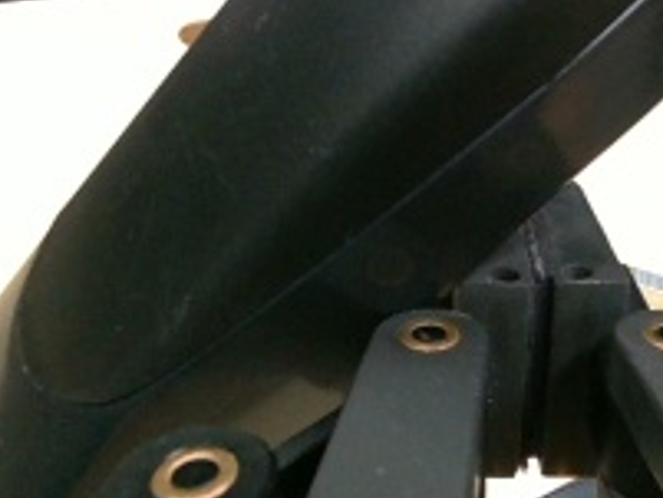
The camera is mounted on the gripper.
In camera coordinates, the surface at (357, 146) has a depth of 0.08m.
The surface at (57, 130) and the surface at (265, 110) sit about 0.32m from each other.
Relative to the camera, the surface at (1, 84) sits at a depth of 0.40m.
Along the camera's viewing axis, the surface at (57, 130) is 0.38m out.
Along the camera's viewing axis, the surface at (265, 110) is 0.08m out.
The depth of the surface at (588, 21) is 0.07m.
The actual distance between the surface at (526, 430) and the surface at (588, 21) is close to 0.05m.
